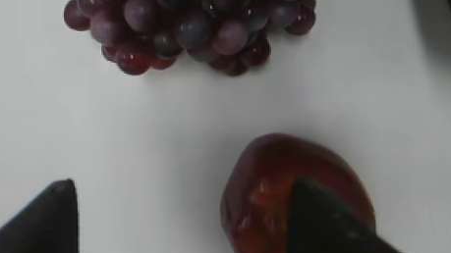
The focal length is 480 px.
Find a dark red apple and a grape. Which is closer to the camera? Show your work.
Dark red apple: pixel (254, 202), depth ≈ 22.2 cm
Grape: pixel (76, 19), depth ≈ 25.9 cm
Depths: 22.2 < 25.9
Answer: dark red apple
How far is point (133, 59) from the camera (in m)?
0.233
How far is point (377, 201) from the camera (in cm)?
29.0
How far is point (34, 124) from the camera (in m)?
0.305
